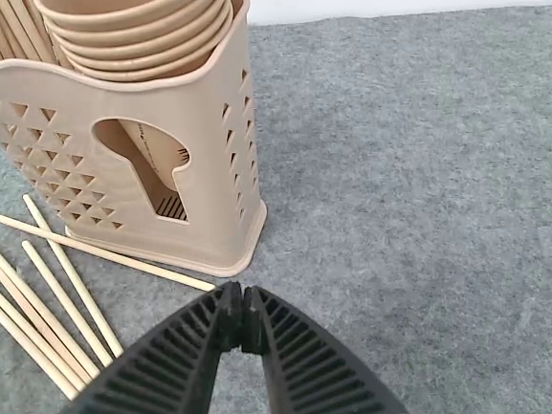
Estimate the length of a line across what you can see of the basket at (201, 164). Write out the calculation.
Real size ≈ 14.0 cm
Edges: (3, 148), (255, 132)
Size in the image = sqrt((255 - 3)^2 + (148 - 132)^2) = 253 px
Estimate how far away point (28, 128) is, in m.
0.218
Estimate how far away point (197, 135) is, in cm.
19.2
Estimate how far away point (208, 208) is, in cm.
23.7
